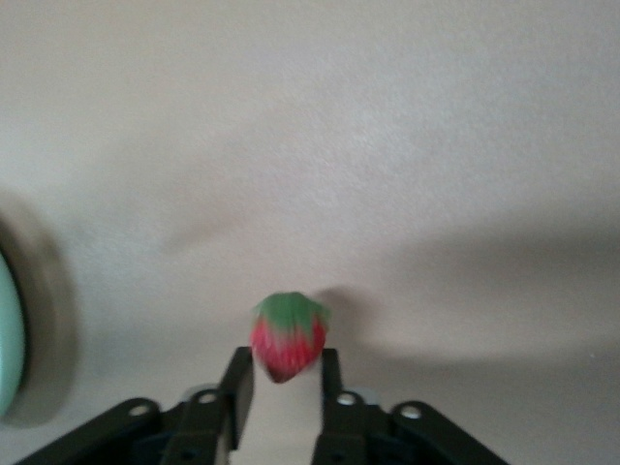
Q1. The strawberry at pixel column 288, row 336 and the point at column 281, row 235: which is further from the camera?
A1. I'd go with the point at column 281, row 235.

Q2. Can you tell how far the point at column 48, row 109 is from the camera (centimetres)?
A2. Roughly 25.9 centimetres.

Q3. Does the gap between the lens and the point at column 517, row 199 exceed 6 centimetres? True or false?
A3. true

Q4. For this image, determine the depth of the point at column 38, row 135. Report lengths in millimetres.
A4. I'd say 266 millimetres.

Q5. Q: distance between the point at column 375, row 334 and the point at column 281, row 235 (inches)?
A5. About 2.7 inches apart.

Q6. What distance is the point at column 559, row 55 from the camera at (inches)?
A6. About 5.5 inches from the camera.

